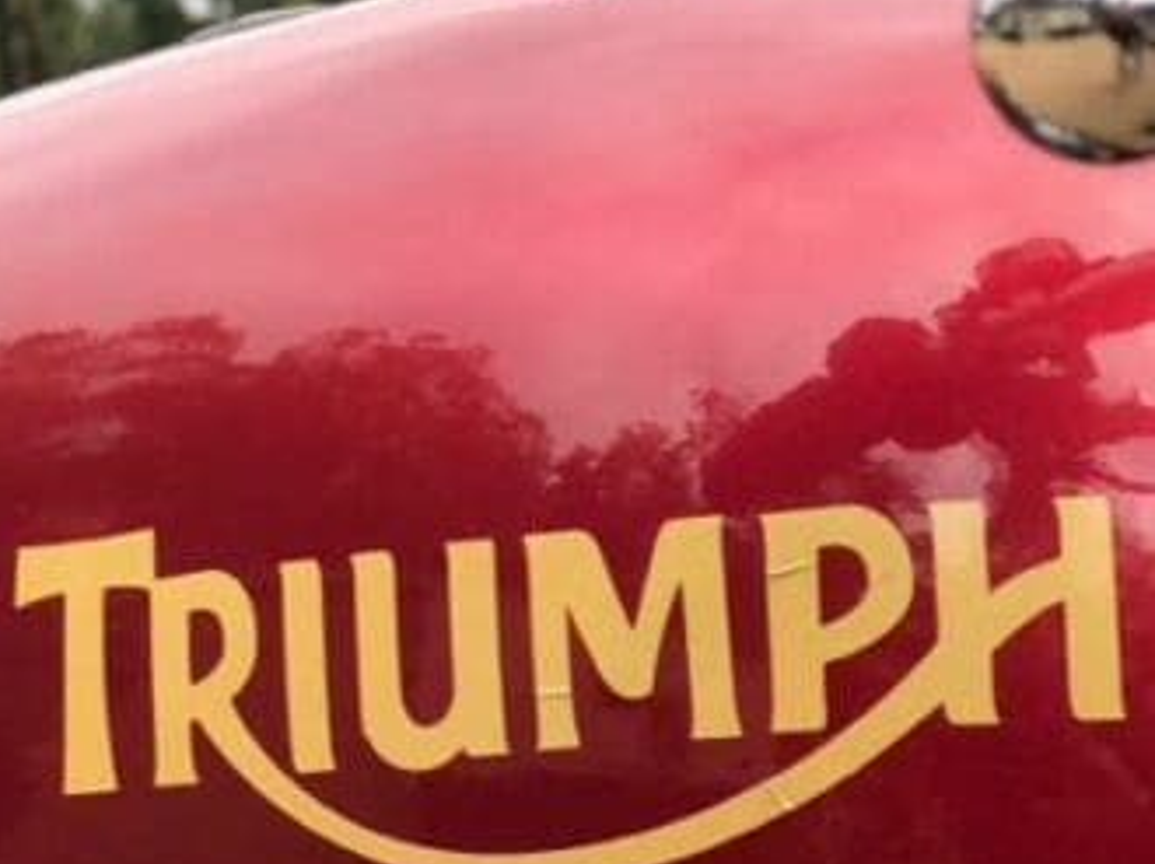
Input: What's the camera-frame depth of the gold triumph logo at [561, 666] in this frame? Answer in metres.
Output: 0.759 m.
